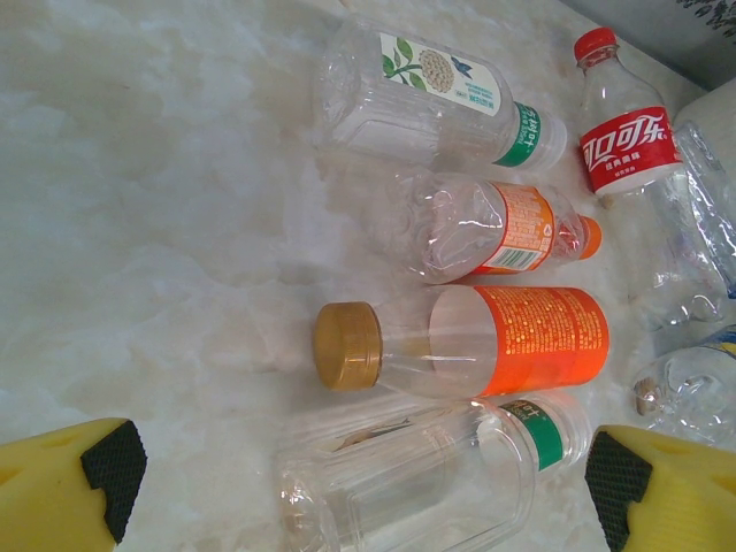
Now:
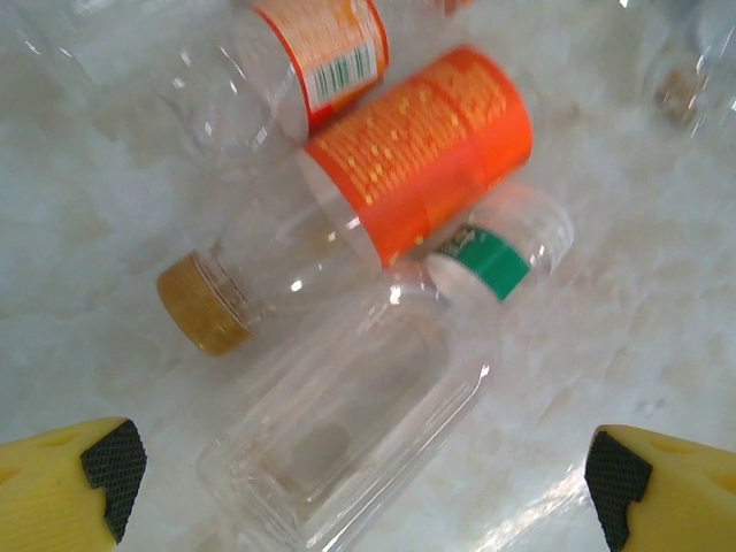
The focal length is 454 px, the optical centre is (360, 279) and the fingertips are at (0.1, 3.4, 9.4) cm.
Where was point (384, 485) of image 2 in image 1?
out of view
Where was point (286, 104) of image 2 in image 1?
[481, 251]
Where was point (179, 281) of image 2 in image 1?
[355, 318]
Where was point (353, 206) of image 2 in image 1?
[498, 349]
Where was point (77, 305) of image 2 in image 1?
[228, 275]
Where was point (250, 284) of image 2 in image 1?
[386, 352]
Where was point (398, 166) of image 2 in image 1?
[533, 342]
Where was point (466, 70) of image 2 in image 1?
[588, 311]
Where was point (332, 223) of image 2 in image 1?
[475, 349]
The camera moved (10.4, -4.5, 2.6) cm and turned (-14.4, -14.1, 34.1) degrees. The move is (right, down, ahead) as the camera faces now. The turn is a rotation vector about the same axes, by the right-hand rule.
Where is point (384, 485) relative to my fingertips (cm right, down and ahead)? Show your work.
In image 1: out of view, so can't triangulate
Depth ≈ 19.3 cm
Right of the camera = (x - centre x) × depth / focal length = (384 - 360) × 19.3 / 454 = 1.0 cm
Down from the camera = (y - centre y) × depth / focal length = (485 - 279) × 19.3 / 454 = 8.8 cm
From the fingertips = (right, down, depth) - fingertips = (1.0, 8.8, 19.3) - (0.1, 3.4, 9.4) = (0.9, 5.4, 9.9) cm
Between the fingers? no
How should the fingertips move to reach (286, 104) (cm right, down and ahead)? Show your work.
In image 1: (481, 251)
Lens distortion: small
With the camera's turn undone = (481, 251) rotated by (14.4, 14.1, -34.1) degrees = (538, 18)
Shift in x = 538 - 286 = 252 px
Pixels from centre = 538 - 360 = 178 px
Depth = (focal length × move right - pixels from centre × move ahead) / shift = (454 × 10.4 - 178 × 2.6) / 252 = (4721.6 - 462.8) / 252 = 4258.8 / 252 = 16.9 cm
Right of the camera = (x - centre x) × depth / focal length = (286 - 360) × 16.9 / 454 = -2.8 cm
Down from the camera = (y - centre y) × depth / focal length = (104 - 279) × 16.9 / 454 = -6.5 cm
From the fingertips = (right, down, depth) - fingertips = (-2.8, -6.5, 16.9) - (0.1, 3.4, 9.4) = (-2.9, -9.9, 7.5) cm
Between the fingers? no
